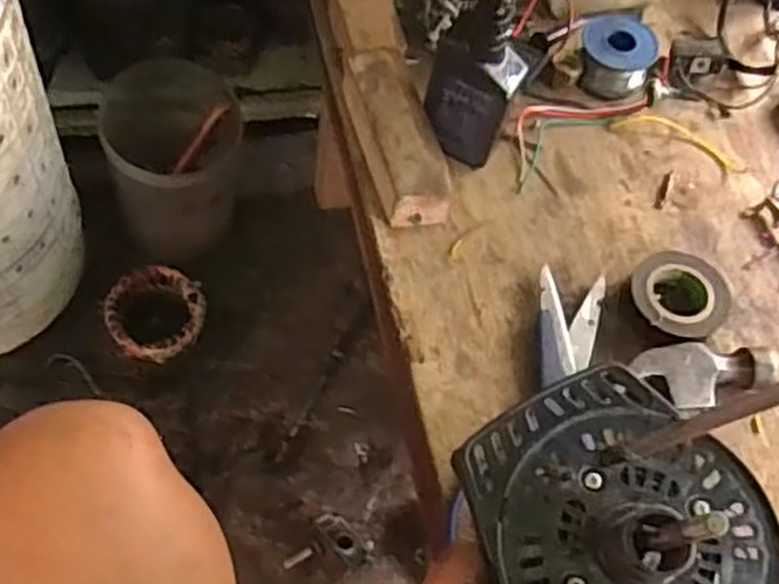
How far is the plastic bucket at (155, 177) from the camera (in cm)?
86.1
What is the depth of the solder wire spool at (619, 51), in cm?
59.0
